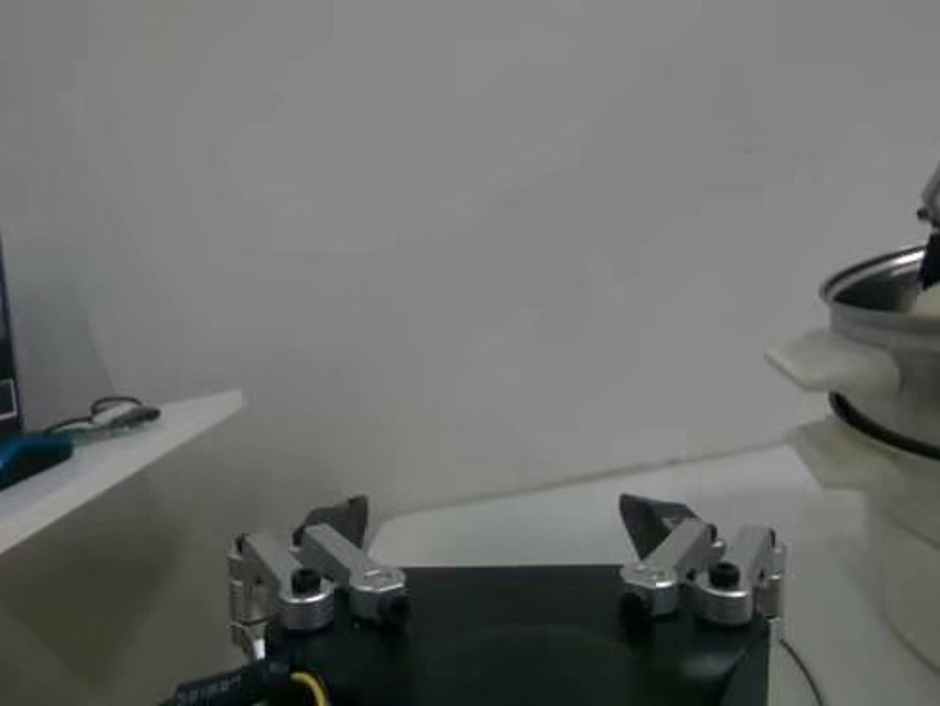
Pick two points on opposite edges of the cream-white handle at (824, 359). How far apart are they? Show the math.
Real size ≈ 7.4 cm
Edge pixels: (766, 355), (896, 366)
Apparent size = sqrt((896 - 766)^2 + (366 - 355)^2) = 130 px
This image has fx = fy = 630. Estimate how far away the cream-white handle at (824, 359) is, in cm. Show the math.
Distance = focal length * real size / apparent size = 630 * 7.4 / 130 = 35.9 cm
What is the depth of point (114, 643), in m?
0.902
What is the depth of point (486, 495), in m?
0.768
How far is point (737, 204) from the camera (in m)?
0.656
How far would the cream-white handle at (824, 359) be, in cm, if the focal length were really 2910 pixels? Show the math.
Distance = focal length * real size / apparent size = 2910 * 7.4 / 130 = 165.6 cm
